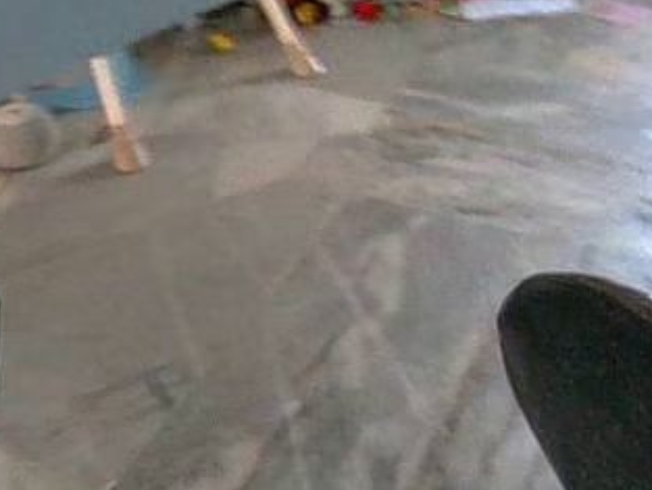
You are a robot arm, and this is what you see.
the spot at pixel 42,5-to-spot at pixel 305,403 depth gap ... 0.793 meters
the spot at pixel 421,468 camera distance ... 1.014 meters
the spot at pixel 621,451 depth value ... 0.084 meters
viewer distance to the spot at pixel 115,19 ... 0.320 meters
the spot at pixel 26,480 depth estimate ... 0.968 meters
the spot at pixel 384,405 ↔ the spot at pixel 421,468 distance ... 0.103 meters
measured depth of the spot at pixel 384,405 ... 1.088 meters
